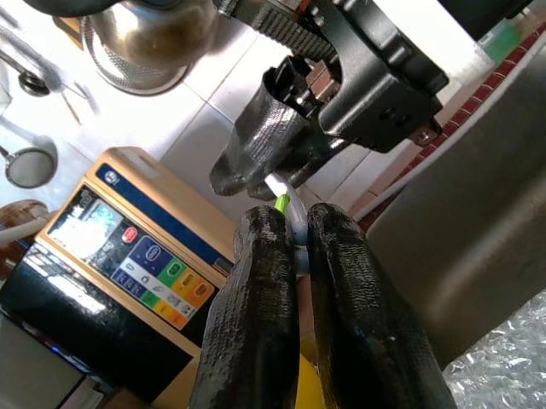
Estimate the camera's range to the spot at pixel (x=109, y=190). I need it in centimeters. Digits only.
37.8
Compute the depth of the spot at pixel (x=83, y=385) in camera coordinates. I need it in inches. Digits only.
14.7
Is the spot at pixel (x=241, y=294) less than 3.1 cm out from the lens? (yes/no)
no
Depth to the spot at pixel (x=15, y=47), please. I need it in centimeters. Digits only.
53.2
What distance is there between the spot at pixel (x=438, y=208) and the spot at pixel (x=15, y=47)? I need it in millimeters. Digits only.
664
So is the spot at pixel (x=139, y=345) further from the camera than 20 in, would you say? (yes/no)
no
